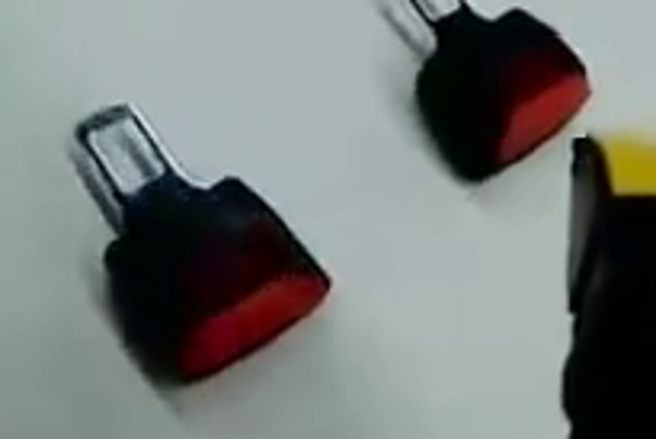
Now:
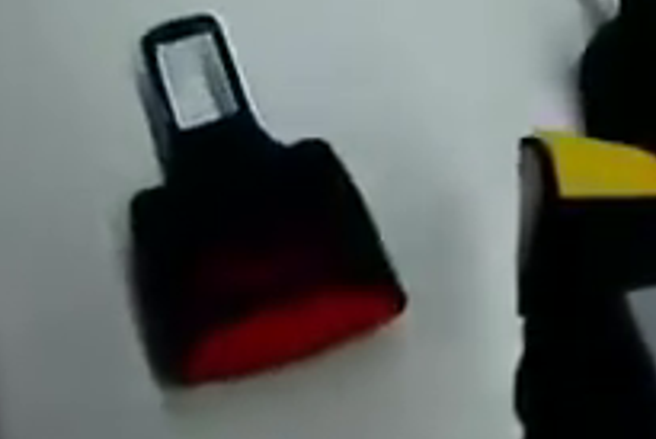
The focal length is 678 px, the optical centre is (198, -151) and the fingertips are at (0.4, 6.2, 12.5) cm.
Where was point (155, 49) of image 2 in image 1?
[87, 137]
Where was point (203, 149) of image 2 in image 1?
[149, 201]
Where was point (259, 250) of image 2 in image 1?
[216, 262]
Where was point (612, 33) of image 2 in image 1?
[434, 65]
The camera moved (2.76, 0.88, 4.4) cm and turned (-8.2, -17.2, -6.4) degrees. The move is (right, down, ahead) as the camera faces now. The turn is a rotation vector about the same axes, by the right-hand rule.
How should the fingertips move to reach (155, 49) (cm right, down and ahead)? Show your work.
Same point in image 1: (87, 137)
Lens distortion: too large to triangulate
Depth by eye ≈ 16.6 cm
Right of the camera ≈ -1.1 cm
Down from the camera ≈ 5.1 cm
Offset = (right, down, depth) - fingertips = (-1.1, 5.1, 16.6) - (0.4, 6.2, 12.5) = (-1.5, -1.1, 4.1) cm
Between the fingers? no
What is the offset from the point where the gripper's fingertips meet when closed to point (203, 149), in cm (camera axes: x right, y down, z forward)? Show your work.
Same point in image 1: (149, 201)
Lens distortion: too large to triangulate
Depth by eye ≈ 13.7 cm
Right of the camera ≈ 0.1 cm
Down from the camera ≈ 6.5 cm
Offset = (right, down, depth) - fingertips = (0.1, 6.5, 13.7) - (0.4, 6.2, 12.5) = (-0.3, 0.3, 1.2) cm
Between the fingers? maybe
